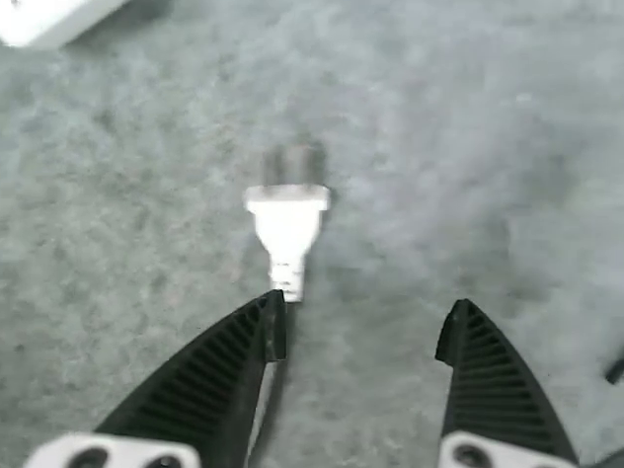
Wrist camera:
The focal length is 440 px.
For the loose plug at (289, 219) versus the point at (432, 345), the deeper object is the point at (432, 345).
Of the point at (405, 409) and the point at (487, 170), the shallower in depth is the point at (487, 170).
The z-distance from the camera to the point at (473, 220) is 15.0 centimeters.
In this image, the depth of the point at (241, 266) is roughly 15.1 centimeters.
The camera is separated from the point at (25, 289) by 14.8 centimeters.
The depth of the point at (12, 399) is 16.4 centimeters.
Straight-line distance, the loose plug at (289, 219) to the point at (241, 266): 2.4 centimeters.
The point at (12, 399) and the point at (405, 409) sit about 14.9 centimeters from each other.
